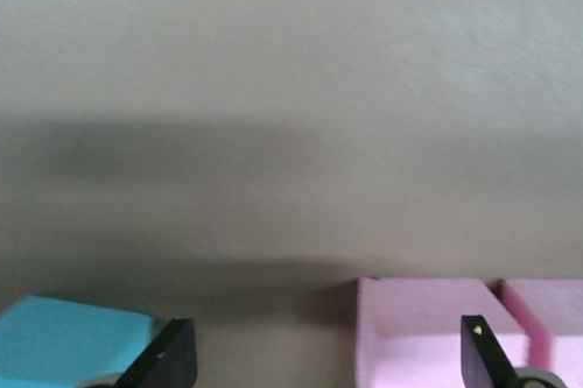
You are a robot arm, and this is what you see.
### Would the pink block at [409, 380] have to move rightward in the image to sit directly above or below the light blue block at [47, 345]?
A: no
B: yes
A

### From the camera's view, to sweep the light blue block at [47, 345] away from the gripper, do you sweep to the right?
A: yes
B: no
B

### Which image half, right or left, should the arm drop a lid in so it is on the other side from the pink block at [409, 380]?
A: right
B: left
B

